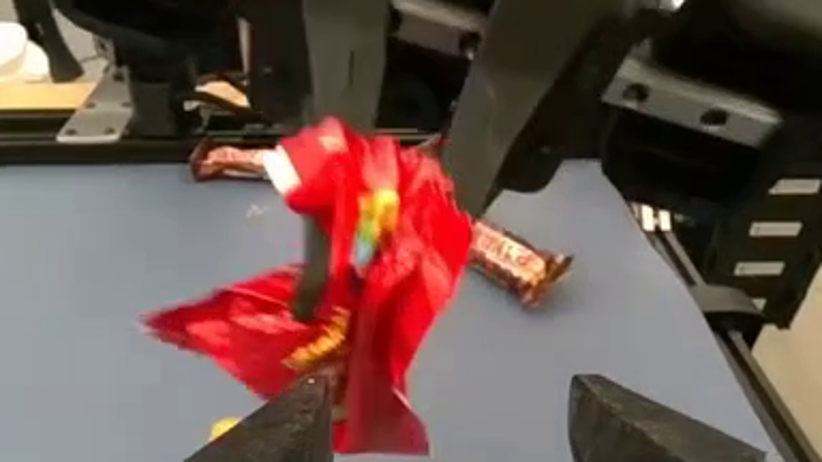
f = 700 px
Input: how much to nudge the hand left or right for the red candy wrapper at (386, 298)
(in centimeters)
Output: Left: 1.1 centimeters.
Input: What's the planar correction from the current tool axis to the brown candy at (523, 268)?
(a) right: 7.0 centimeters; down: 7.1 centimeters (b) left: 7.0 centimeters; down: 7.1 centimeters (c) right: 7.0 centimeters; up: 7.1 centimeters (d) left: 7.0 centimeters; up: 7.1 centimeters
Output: a
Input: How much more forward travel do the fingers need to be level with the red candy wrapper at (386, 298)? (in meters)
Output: 0.012 meters.
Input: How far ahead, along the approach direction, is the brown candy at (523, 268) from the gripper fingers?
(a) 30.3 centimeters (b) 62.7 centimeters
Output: a
